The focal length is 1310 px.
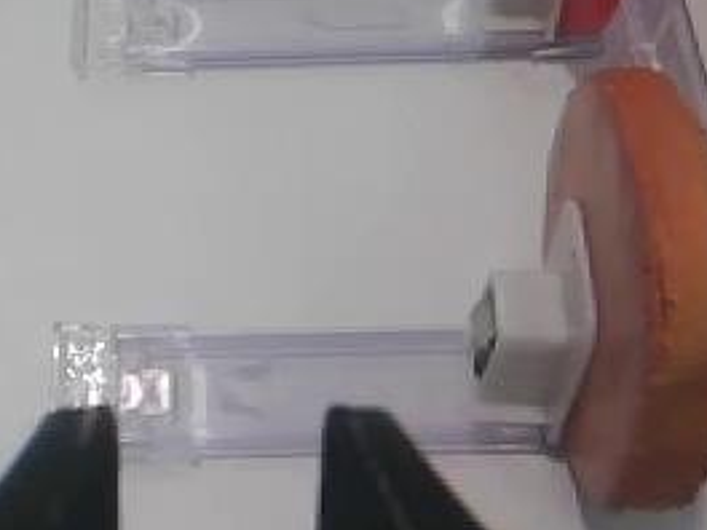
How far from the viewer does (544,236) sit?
0.34m

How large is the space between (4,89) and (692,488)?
210 mm

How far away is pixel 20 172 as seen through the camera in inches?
13.93

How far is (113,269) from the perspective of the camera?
34.2cm

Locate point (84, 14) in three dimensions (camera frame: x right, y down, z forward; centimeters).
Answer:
(-8.0, -7.5, 38.3)

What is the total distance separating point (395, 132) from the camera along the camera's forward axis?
1.221ft

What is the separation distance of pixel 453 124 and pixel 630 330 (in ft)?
0.39

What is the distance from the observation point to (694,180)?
26.6 cm

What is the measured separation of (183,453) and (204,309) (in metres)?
0.04

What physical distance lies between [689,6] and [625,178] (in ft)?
0.47

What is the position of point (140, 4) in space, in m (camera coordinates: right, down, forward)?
(-0.064, -0.079, 0.387)

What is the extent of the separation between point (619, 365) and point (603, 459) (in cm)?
2.6

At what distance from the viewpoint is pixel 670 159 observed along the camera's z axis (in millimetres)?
268

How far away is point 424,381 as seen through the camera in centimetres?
33.5

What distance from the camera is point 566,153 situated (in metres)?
0.32

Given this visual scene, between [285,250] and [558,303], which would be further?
[285,250]

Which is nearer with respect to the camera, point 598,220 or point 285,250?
point 598,220

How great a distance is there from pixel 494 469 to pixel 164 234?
103 mm

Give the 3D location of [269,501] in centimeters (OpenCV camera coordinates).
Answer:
(-2.0, 5.6, 31.9)

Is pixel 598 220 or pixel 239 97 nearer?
pixel 598 220

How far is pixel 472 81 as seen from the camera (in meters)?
0.38
